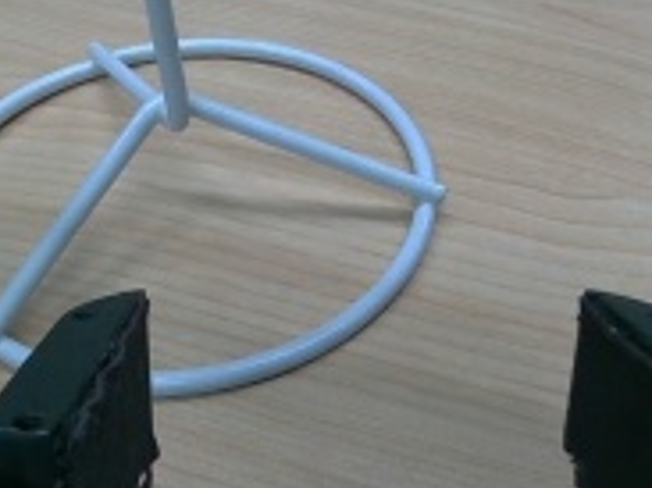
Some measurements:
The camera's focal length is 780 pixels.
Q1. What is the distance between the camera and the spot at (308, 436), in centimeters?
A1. 15.7 cm

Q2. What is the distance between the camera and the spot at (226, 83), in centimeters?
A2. 24.5 cm

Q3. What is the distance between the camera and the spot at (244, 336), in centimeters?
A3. 17.5 cm

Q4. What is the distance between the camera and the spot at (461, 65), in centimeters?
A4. 25.2 cm

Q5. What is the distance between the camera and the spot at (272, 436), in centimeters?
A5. 15.7 cm

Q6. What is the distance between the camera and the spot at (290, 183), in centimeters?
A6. 21.1 cm

